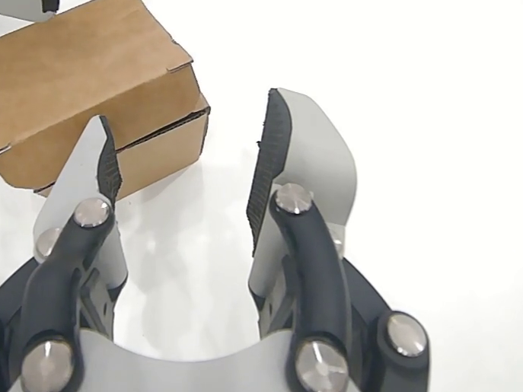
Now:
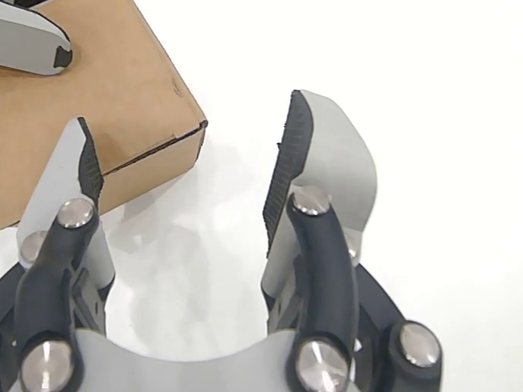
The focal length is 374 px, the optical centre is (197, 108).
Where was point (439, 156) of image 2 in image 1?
[435, 168]
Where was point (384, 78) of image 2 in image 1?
[380, 94]
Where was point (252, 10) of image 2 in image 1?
[254, 30]
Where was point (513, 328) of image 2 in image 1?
[511, 337]
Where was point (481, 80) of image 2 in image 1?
[475, 95]
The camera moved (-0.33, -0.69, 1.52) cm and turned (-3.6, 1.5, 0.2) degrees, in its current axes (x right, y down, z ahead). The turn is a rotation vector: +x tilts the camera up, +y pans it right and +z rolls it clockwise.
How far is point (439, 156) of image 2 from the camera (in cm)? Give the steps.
Same point in image 1: (435, 168)
Lens distortion: too large to triangulate
Estimated depth ≈ 23.0 cm
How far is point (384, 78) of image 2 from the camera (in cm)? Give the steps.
Same point in image 1: (380, 94)
Lens distortion: too large to triangulate
Estimated depth ≈ 24.4 cm
